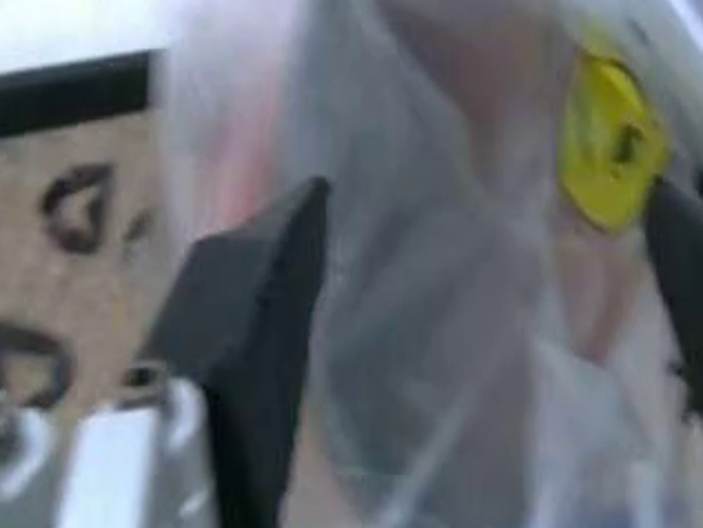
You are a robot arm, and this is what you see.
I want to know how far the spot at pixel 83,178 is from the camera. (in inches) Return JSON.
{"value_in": 23.8}

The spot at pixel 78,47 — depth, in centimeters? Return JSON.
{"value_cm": 57.8}

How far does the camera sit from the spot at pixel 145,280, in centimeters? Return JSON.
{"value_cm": 58.7}

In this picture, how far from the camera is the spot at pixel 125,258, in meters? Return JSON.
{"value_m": 0.589}

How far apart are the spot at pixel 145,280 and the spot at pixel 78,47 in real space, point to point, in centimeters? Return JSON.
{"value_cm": 14.4}

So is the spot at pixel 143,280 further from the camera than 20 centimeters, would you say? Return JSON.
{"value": true}

